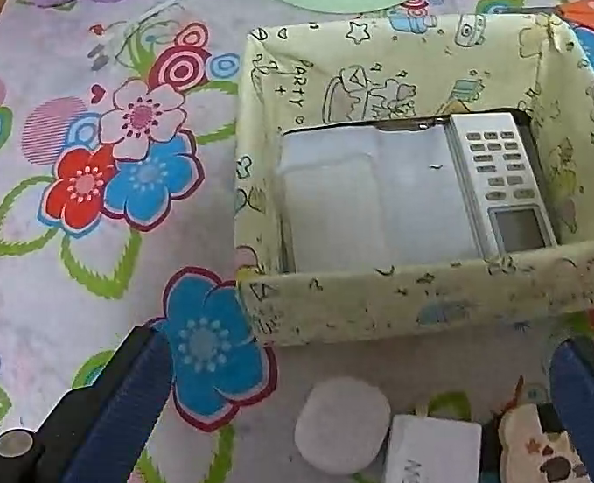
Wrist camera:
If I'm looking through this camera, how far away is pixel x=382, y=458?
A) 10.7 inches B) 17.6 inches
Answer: A)
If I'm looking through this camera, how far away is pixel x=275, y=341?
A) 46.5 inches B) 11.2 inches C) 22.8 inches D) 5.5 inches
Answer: B)
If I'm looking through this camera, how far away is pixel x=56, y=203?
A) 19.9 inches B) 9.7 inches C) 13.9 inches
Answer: C)
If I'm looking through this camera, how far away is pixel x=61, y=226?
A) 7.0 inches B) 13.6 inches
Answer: B)
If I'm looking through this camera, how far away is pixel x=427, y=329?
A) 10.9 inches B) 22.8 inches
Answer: A)
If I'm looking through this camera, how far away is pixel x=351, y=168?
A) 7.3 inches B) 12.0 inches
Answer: B)
